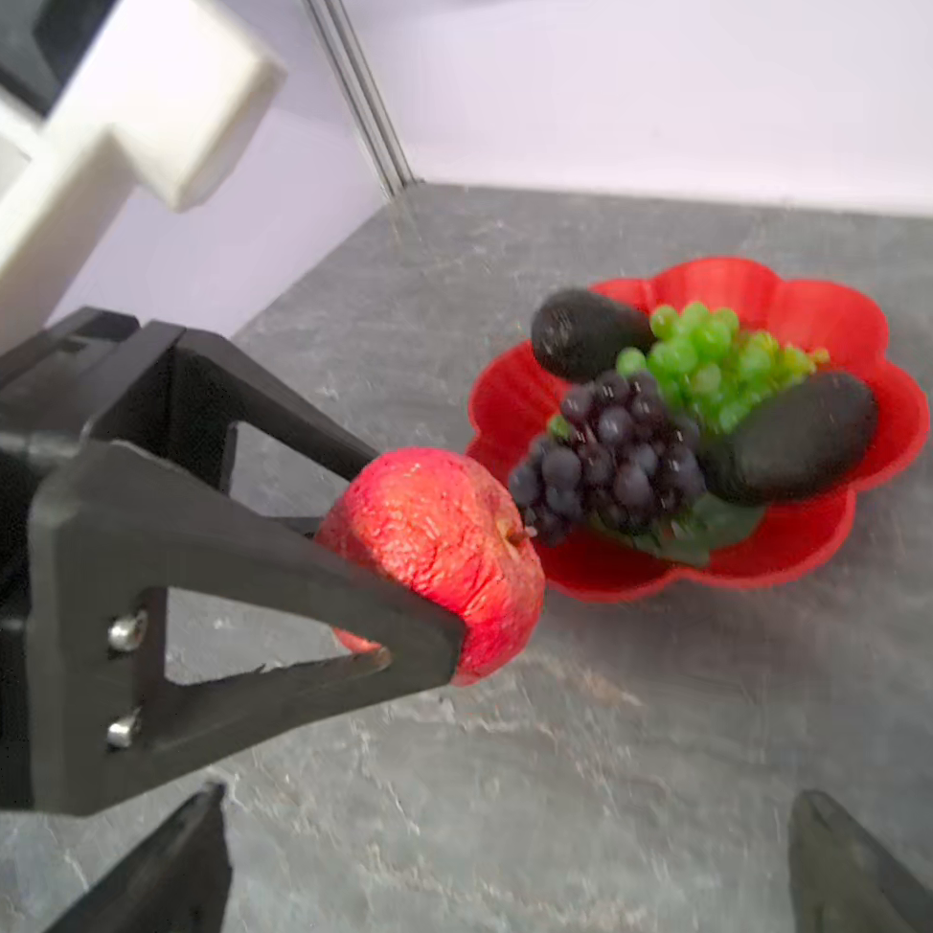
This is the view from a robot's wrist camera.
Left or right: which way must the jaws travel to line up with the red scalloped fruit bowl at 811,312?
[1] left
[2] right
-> 2
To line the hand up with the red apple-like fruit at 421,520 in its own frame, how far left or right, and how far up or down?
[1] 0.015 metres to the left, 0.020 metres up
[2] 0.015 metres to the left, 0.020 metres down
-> 1
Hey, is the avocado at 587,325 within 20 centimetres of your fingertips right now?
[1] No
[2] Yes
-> 1
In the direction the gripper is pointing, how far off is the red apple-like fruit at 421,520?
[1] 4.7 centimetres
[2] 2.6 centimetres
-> 1
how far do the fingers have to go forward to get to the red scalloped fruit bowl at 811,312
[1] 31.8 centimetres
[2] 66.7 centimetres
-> 1
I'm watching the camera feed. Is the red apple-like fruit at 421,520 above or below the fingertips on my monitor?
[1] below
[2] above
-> 2
